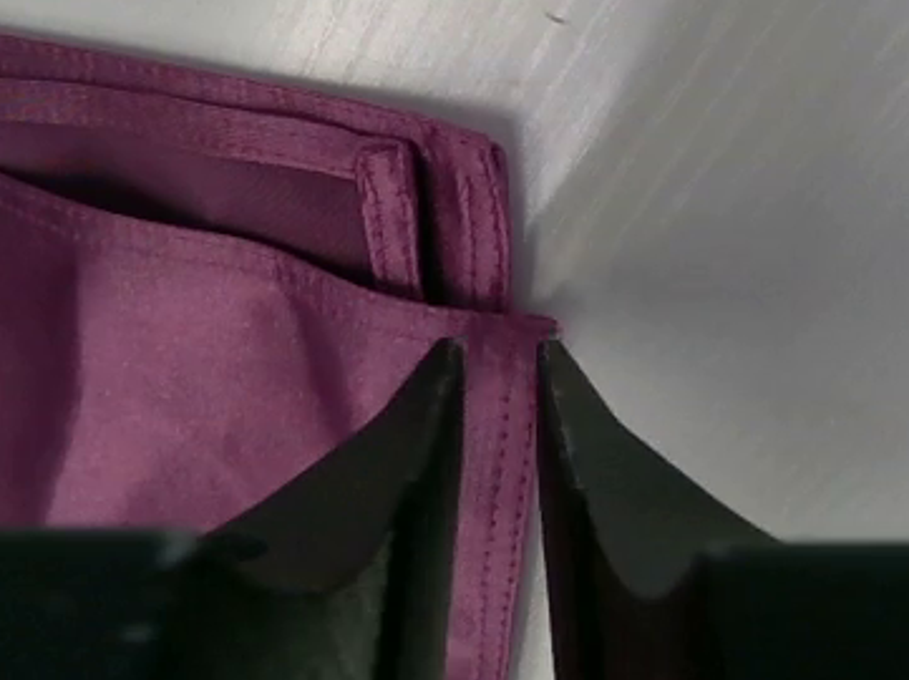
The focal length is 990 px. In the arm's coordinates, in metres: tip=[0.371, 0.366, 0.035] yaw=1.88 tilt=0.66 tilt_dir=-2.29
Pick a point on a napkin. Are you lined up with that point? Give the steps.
Napkin: at (31, 313)
Going straight down, the gripper lands at: (517, 333)
Error right in the image ≈ -0.097 m
Error up in the image ≈ -0.010 m, after correcting for the viewing angle (in raw pixels, the point is above the landing spot)
Image right, in the arm's axes = (cos(yaw), sin(yaw)) = (cos(1.88), sin(1.88)) = (-0.304, 0.953)
Image up, in the arm's axes = (-sin(yaw), cos(yaw)) = (-0.953, -0.304)
Move = error right × image right + error up × image up = -0.097 × (-0.304, 0.953) + (-0.010) × (-0.953, -0.304) = (0.039, -0.089) m
Goal = tip + move = (0.371, 0.366) + (0.039, -0.089) = (0.410, 0.277) m
Length of the move = √(0.039² + (-0.089)²) = 0.097 m
Lined up (within 0.02 m)? 0.097 ≥ 0.02, so no
